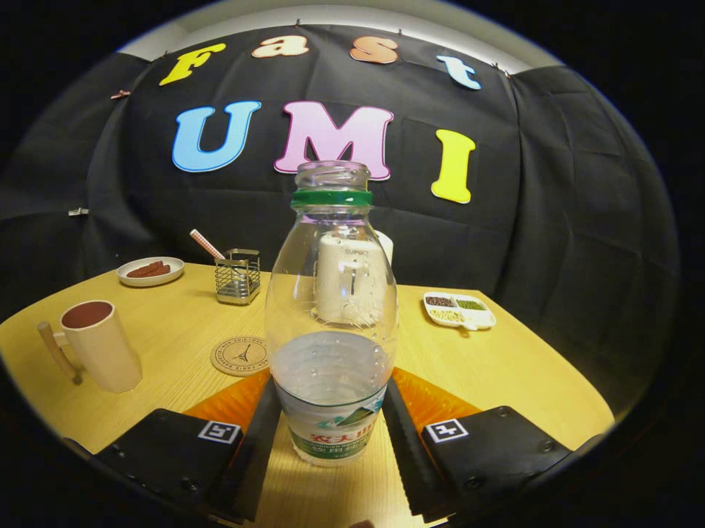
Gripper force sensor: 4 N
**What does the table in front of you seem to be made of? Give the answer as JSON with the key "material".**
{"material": "wood"}

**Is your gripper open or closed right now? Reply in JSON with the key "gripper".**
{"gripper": "open"}

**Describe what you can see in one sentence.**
A clear bottle with a green ring at its neck stands between my gripper's jaws on a wooden table, with a mug, a coaster and small dishes around it and colourful letters on a black cloth behind.

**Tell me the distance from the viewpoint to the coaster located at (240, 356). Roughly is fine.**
~266 millimeters

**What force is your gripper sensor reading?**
My gripper force sensor reads 4 N.

